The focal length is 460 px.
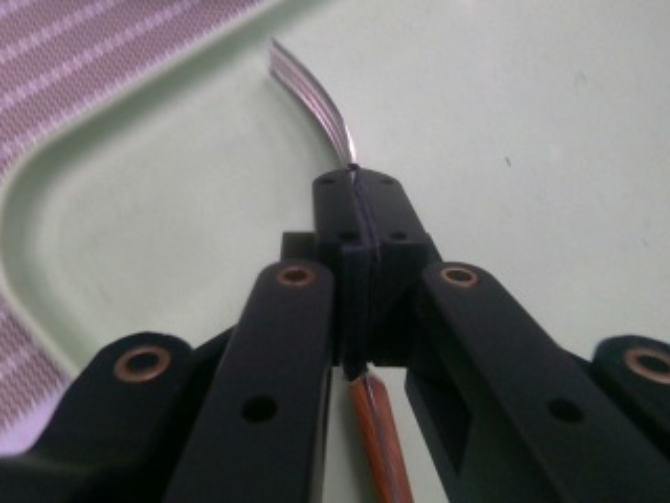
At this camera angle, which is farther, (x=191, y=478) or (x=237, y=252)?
(x=237, y=252)

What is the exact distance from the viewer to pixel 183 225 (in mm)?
136

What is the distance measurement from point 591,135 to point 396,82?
8.6 centimetres

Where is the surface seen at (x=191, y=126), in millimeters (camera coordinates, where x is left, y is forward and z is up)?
(45, 142, 39)

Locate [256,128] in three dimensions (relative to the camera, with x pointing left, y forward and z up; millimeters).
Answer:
(26, 148, 40)

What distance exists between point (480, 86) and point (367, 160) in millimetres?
58

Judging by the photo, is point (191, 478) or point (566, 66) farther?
point (566, 66)

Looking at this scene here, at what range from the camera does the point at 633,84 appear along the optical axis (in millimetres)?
199

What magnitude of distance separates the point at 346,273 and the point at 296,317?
1.8cm

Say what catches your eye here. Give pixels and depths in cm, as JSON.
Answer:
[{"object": "curved tines", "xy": [313, 99], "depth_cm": 15.5}, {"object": "wooden handle", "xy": [382, 434], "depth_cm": 14.0}]

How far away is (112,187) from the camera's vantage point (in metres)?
0.132

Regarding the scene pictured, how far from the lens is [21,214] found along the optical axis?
12.0 centimetres

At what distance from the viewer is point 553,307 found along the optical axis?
168 mm

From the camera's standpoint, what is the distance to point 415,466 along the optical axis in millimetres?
143

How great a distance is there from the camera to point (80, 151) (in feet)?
0.421

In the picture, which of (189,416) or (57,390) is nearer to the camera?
(189,416)

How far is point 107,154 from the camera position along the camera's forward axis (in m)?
0.133

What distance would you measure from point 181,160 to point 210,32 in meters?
0.048
